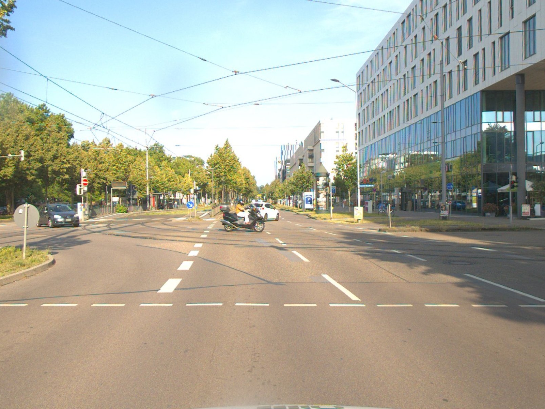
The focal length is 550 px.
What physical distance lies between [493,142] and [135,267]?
43914 millimetres

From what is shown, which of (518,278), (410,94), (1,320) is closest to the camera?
(1,320)

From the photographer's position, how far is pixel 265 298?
8.57m

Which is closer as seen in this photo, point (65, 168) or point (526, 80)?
point (526, 80)

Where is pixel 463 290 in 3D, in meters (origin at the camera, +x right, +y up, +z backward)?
(3.25, -1.39, -9.38)

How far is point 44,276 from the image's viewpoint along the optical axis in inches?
435

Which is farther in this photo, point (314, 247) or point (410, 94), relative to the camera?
point (410, 94)

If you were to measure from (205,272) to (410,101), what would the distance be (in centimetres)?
6445

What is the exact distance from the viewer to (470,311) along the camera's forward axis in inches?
302

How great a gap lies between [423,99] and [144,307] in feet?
205

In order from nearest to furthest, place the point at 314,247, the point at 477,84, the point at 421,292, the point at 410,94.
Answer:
the point at 421,292
the point at 314,247
the point at 477,84
the point at 410,94

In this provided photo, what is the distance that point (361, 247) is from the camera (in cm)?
1739

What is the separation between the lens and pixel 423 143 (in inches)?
2605

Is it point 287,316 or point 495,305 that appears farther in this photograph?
point 495,305

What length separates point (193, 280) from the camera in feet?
34.5

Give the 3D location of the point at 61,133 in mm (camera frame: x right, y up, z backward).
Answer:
(-29021, 9257, -75572)

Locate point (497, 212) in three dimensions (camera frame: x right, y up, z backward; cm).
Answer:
(2002, -65, -4911)

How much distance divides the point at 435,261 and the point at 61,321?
371 inches

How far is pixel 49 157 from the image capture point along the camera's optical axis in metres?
72.3

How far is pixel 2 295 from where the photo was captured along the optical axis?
8769 mm

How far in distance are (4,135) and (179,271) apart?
5206 centimetres

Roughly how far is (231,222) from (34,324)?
2064 cm

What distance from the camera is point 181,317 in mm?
7084
